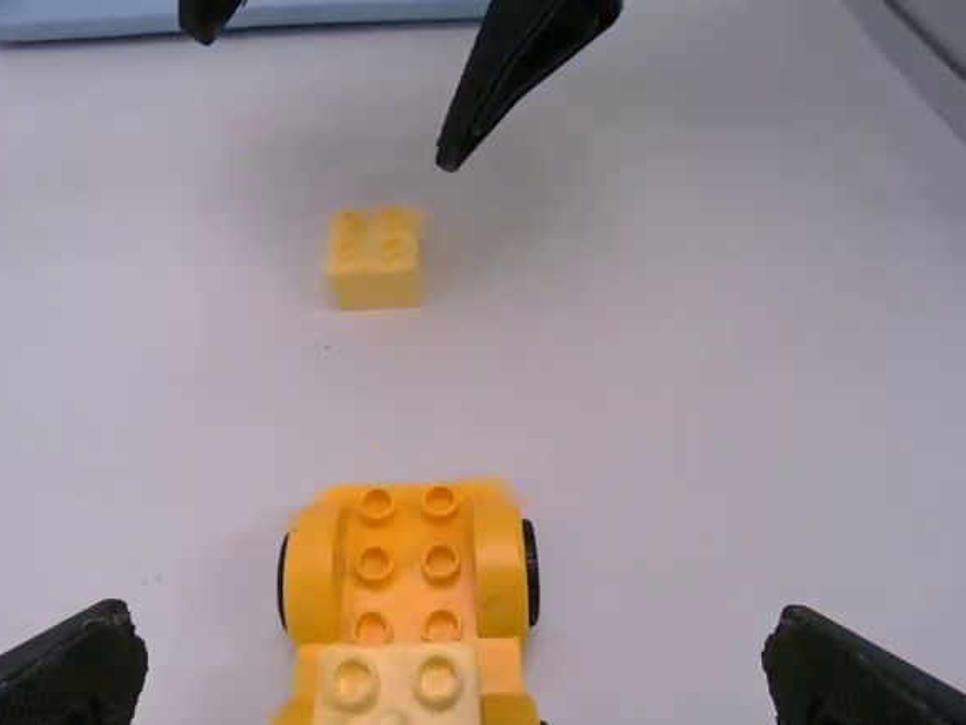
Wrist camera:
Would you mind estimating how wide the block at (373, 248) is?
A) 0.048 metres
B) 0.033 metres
B
